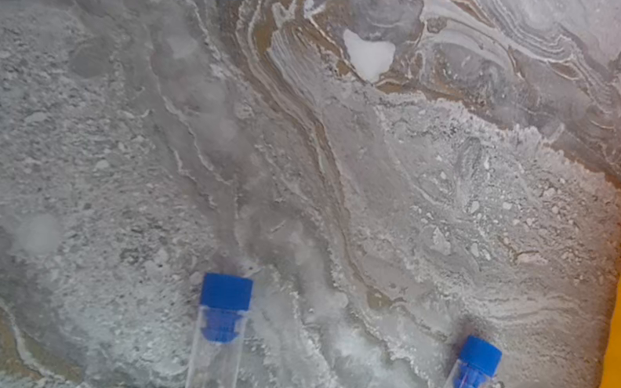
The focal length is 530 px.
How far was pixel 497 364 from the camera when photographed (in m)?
0.202

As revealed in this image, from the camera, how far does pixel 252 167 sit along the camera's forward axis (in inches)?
8.09

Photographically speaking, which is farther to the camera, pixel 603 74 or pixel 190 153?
pixel 603 74

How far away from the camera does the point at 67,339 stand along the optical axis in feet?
0.622

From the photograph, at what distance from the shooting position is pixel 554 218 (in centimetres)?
21.6

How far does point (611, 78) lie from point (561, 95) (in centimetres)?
3.2

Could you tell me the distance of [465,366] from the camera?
0.190 meters

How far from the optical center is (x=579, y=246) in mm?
215

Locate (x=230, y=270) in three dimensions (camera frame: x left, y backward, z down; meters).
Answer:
(0.025, -0.199, 0.026)

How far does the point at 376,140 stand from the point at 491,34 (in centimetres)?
7.2

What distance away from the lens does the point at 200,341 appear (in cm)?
18.7

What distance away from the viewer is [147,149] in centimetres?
20.3

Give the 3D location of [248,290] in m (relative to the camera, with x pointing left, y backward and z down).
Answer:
(0.019, -0.187, 0.031)

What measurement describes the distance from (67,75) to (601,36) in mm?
220

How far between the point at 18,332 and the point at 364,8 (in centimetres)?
15.9

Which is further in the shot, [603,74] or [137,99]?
[603,74]

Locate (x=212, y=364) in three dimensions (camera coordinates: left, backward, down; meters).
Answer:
(0.030, -0.185, 0.053)

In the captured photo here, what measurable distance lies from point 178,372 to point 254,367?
2.4 centimetres

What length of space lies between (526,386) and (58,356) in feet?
0.548

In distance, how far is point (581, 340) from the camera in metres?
0.208
